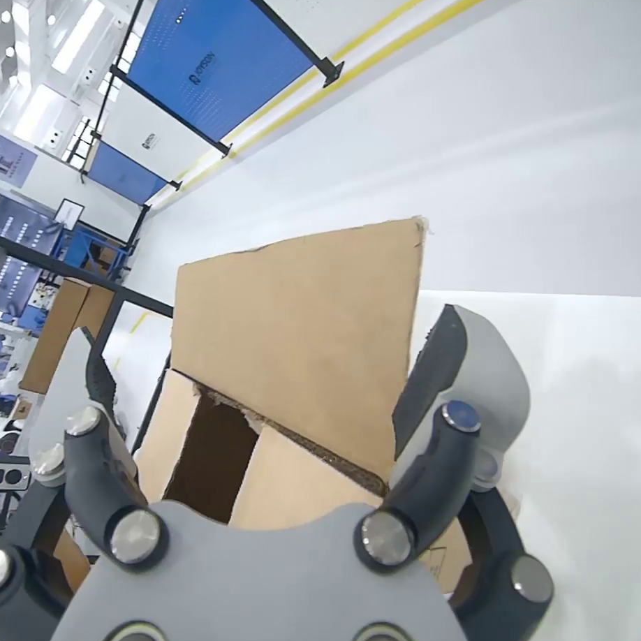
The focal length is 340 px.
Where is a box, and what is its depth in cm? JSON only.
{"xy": [81, 304], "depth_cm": 90.5}
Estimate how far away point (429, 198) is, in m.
1.148
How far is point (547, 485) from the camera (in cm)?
22.7
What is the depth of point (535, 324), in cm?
26.6
